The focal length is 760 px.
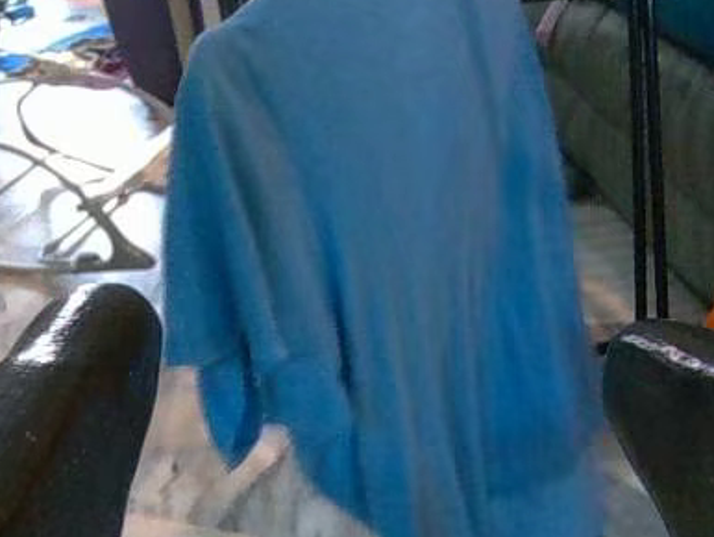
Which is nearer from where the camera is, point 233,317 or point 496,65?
point 233,317

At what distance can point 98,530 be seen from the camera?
0.078m

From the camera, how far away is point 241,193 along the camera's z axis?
381 millimetres

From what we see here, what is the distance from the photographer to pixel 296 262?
0.423 meters

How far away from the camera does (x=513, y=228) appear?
0.641 m

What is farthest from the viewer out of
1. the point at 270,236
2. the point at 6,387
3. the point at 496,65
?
the point at 496,65

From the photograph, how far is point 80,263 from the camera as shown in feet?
4.859

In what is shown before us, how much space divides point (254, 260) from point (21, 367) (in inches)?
12.67

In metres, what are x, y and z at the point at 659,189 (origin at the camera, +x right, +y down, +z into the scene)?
(0.463, -0.120, 1.153)

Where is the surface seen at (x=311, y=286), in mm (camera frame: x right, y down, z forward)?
(-27, 11, 439)

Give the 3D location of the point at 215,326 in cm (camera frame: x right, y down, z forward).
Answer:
(-7.6, 3.1, 39.7)

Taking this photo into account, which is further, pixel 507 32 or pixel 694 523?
pixel 507 32

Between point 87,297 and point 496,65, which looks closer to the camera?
point 87,297

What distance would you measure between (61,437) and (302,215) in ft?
1.181

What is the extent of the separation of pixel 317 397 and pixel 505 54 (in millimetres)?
326

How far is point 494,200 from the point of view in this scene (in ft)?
2.033

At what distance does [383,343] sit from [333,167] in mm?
133

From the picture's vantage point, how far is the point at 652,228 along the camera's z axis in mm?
1172

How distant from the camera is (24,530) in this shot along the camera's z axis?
2.41 inches

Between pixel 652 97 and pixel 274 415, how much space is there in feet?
2.949

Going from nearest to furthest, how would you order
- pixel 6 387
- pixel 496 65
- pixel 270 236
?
pixel 6 387 < pixel 270 236 < pixel 496 65

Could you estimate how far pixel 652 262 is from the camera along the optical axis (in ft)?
3.907

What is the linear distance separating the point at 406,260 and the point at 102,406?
1.477 feet
